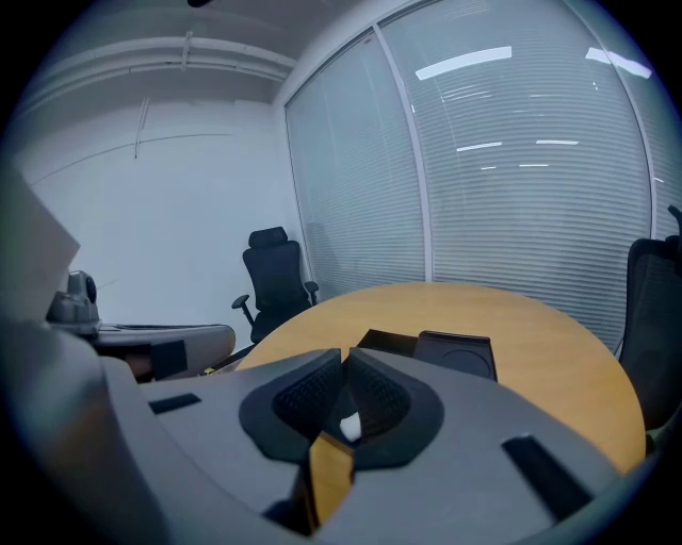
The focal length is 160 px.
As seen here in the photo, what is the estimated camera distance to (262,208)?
4.354 feet

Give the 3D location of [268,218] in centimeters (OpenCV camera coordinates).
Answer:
(-71.3, -49.6, 137.1)

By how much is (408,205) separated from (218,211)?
4.699ft

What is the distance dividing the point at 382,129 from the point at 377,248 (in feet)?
2.131

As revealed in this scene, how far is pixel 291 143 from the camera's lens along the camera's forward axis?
1181 millimetres

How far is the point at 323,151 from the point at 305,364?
1266 millimetres

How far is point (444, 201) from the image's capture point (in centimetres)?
59.3

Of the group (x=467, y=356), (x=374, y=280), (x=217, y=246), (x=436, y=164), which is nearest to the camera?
(x=467, y=356)

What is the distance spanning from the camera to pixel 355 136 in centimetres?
77.0

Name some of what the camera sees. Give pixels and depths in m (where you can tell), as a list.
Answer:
- box (385, 344): 0.324 m
- white cylinder (348, 428)

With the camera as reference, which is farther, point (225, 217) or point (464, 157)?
point (225, 217)

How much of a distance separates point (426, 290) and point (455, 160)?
0.556 metres

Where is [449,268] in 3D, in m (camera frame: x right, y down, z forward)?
(0.473, -0.015, 0.659)

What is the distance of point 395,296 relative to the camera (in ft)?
2.019

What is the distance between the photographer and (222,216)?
113.0cm

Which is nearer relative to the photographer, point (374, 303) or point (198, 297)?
point (374, 303)

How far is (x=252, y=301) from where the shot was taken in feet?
4.487

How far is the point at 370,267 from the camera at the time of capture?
38.80 inches
